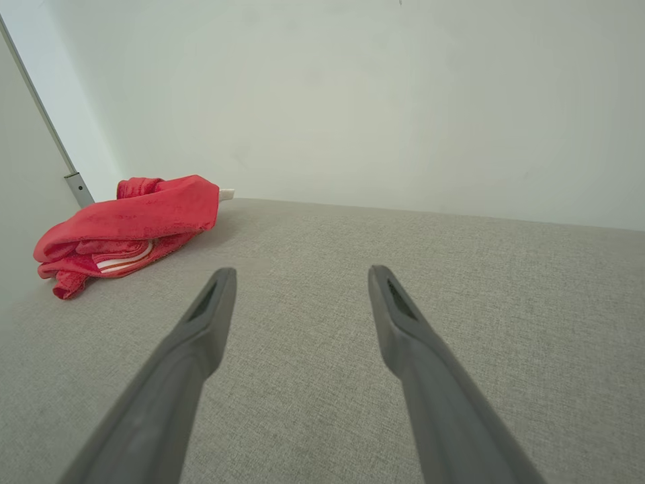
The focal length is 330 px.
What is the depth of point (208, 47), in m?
0.666
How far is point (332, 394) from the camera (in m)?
0.199
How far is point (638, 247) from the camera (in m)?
0.261
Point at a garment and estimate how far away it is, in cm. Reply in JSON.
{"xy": [132, 225], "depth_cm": 36.4}
